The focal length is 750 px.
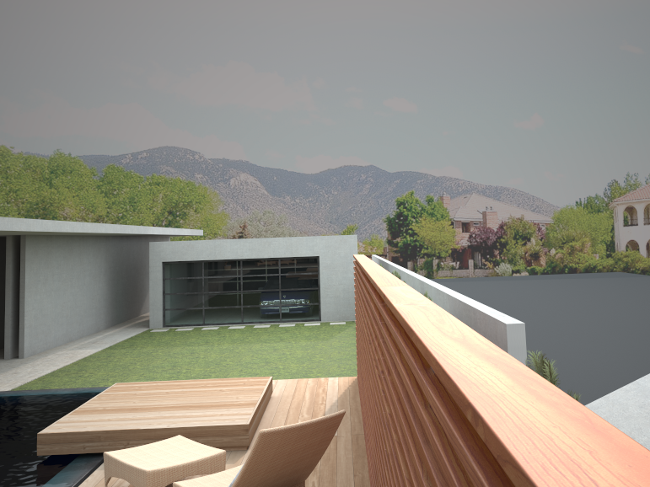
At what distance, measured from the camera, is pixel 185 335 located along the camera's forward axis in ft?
73.9

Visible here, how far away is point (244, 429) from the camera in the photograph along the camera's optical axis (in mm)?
7444

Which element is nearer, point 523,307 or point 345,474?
point 345,474

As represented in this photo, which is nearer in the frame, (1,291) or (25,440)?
(25,440)

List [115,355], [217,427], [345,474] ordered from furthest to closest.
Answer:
[115,355] → [217,427] → [345,474]

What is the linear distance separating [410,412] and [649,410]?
8.93m

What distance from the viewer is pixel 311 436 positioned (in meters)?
5.09

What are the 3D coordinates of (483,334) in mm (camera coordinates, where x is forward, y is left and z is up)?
(8519, -1796, -1020)

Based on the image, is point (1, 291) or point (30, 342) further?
point (1, 291)

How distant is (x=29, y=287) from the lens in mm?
19139

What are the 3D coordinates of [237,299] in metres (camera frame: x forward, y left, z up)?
(24.95, 2.85, -1.80)

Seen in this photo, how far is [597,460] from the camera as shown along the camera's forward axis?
31.3 inches

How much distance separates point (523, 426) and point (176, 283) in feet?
80.7

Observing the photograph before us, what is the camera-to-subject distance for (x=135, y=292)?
2877 centimetres

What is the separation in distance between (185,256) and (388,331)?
2205 centimetres

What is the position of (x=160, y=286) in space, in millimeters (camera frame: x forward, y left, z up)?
(24854, 5319, -1348)

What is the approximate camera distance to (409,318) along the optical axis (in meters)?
2.20

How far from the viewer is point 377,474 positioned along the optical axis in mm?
4735

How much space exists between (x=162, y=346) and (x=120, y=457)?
14.1m

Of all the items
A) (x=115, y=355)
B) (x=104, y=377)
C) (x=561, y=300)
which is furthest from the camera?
(x=561, y=300)

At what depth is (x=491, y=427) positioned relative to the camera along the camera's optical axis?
0.95 m

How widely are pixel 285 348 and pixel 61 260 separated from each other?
712cm

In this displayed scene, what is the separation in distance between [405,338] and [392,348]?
0.39 m
